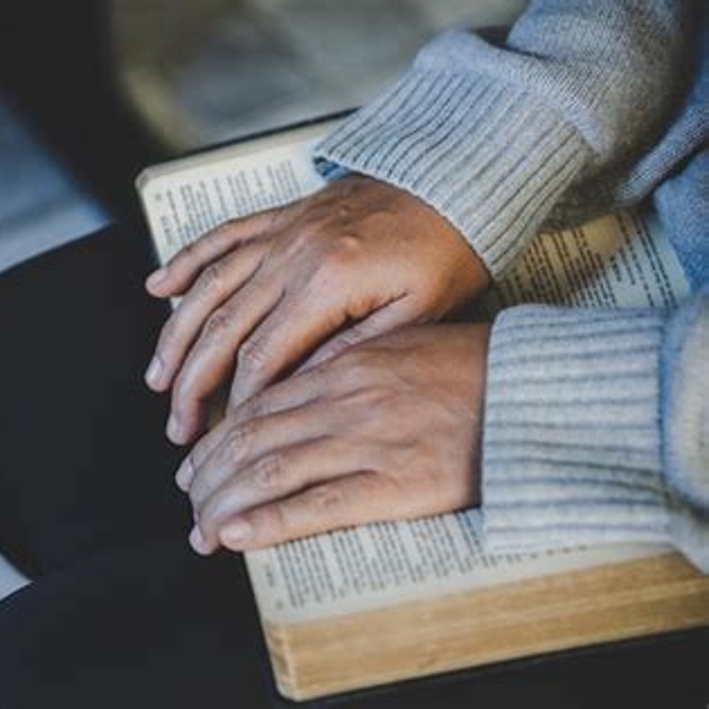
The length of the ribbed cuff at 464,156 is about 110 mm.
The camera sees the ribbed cuff at 464,156 at a depth of 841 mm.
